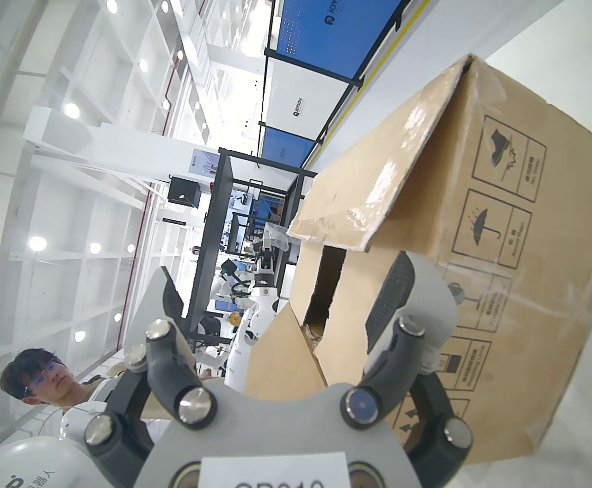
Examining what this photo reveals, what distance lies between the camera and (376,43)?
200.1 centimetres

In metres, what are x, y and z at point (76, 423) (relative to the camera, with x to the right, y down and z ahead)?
(-0.441, 0.360, 0.459)

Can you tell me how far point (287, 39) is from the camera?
2.169m

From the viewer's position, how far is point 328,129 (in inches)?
141.18

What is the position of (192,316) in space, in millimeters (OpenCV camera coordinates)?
(-354, 250, 877)

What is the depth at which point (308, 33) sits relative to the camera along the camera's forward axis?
205.4 cm

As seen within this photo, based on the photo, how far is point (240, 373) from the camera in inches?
21.74

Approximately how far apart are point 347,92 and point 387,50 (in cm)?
74.1

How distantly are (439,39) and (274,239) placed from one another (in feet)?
5.974

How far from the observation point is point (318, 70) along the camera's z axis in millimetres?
2447

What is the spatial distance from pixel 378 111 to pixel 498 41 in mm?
1165

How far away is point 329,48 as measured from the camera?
2.164 meters

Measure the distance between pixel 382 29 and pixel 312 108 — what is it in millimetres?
1368

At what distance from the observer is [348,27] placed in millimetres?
1908

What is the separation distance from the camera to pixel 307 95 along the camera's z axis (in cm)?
288.9

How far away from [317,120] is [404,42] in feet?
5.831

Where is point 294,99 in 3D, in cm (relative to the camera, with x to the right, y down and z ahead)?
(14.3, -213.2, 301.7)
